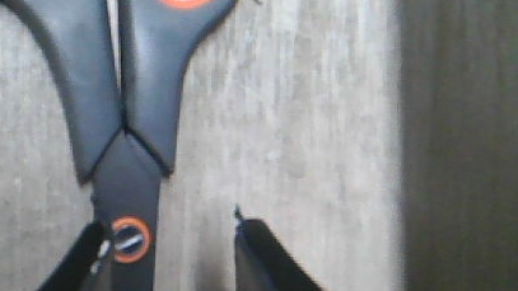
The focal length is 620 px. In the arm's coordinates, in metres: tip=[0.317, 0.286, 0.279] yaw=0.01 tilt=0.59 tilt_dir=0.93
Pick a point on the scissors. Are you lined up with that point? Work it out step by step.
Scissors: at (127, 112)
Going straight down, the gripper lands at: (134, 245)
Error right in the picture ≈ -0.002 m
Error up in the picture ≈ 0.031 m
Picture right, in the arm's axes = (cos(yaw), sin(yaw)) = (cos(0.01), sin(0.01)) = (1.000, 0.010)
Picture up, in the arm's axes = (-sin(yaw), cos(yaw)) = (-0.010, 1.000)
Move = error right × picture right + error up × picture up = -0.002 × (1.000, 0.010) + 0.031 × (-0.010, 1.000) = (-0.002, 0.031) m
Target = tip + move = (0.317, 0.286) + (-0.002, 0.031) = (0.315, 0.317) m
Length of the move = √((-0.002)² + 0.031²) = 0.031 m
Lined up (within 0.02 m)? 0.031 ≥ 0.02, so no
